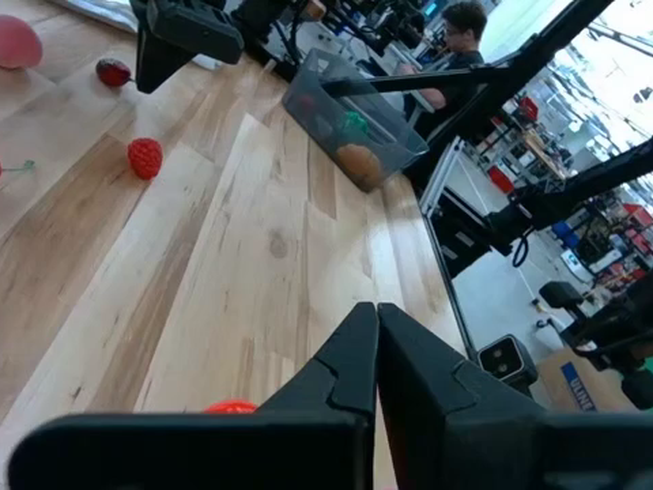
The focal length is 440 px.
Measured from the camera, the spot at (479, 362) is 46 cm away.
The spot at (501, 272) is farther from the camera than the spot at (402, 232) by 349 cm.
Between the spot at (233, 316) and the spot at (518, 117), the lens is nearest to the spot at (233, 316).
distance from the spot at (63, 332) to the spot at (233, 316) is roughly 10 cm
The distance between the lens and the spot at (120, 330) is 23 cm.
